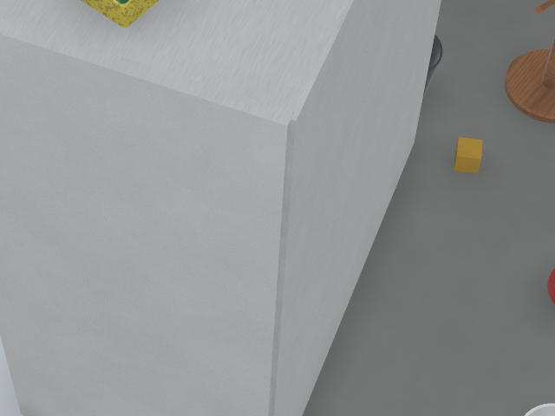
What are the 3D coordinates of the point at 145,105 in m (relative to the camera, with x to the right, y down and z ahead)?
(-0.091, -0.071, 0.952)

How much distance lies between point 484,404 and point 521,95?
0.43 metres

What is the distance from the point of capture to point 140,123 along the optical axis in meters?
0.97

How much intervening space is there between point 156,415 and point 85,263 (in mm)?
250

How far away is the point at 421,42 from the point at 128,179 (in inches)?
20.25

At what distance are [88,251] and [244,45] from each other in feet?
0.91

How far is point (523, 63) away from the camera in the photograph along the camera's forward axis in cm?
176.5

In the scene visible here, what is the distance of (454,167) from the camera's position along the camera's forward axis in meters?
1.68

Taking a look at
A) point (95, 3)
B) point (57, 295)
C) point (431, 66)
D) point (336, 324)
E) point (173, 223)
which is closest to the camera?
point (95, 3)

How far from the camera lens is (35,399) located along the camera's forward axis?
143.0 cm

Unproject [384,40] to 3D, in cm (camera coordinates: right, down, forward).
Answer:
(9.2, -14.4, 118.6)

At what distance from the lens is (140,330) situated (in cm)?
122.2

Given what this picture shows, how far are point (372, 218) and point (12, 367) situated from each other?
0.42 meters

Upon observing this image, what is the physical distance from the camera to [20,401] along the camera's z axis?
1450 mm

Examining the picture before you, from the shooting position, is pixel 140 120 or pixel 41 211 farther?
pixel 41 211

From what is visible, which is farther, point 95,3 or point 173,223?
point 173,223

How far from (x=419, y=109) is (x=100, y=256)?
1.990 ft

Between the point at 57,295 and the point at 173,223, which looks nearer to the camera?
the point at 173,223

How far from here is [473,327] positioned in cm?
155.7

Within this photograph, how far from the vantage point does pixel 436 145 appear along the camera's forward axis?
170.3 cm

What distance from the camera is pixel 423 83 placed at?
1.59 metres

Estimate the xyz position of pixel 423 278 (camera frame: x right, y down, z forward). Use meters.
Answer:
(0.168, 0.081, 1.592)

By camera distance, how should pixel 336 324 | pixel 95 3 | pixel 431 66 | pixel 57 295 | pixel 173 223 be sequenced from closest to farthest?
pixel 95 3 < pixel 173 223 < pixel 57 295 < pixel 336 324 < pixel 431 66
